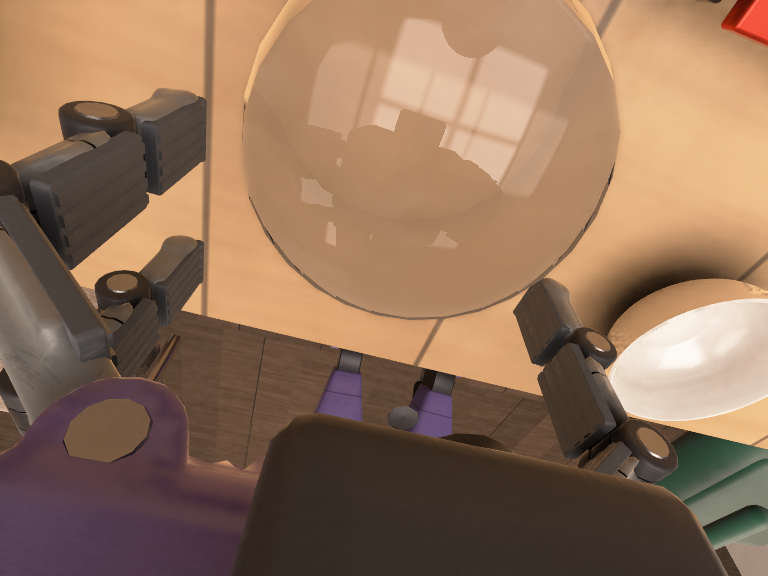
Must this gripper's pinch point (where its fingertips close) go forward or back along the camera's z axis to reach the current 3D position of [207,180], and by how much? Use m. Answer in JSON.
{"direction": "forward", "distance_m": 0.090}

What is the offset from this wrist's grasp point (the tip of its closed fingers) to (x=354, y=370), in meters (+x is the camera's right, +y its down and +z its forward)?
(-0.056, 0.183, 0.650)

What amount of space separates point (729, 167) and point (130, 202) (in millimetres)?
293

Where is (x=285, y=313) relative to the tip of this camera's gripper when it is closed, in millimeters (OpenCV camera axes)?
(-74, 35, 159)

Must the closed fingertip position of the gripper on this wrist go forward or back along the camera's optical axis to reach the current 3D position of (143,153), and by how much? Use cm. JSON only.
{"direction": "back", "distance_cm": 5.9}

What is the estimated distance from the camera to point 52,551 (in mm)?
32

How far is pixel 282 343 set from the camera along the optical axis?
5.110 feet

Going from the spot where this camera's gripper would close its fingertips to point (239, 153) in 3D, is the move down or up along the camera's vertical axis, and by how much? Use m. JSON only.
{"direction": "up", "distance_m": 0.065}

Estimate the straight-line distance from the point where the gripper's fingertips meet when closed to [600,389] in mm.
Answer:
89

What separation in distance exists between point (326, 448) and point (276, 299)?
0.291 m

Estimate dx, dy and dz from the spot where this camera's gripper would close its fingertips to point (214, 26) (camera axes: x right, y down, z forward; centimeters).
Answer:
(-7.9, -11.3, 4.0)

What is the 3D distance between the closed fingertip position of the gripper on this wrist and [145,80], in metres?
0.166

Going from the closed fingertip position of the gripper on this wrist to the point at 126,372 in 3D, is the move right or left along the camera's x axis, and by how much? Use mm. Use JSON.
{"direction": "left", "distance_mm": 74}

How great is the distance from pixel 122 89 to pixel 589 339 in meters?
0.257

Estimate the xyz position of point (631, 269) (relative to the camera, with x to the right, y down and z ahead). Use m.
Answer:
(0.170, -0.013, 0.271)

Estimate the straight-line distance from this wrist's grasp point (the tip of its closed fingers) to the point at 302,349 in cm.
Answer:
148.0

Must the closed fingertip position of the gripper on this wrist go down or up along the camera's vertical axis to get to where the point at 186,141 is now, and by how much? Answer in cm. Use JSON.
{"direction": "up", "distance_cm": 2.8}

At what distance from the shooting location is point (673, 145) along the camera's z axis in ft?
0.717

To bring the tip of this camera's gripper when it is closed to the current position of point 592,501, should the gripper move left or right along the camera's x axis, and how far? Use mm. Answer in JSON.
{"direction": "right", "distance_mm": 17}

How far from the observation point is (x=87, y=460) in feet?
0.128
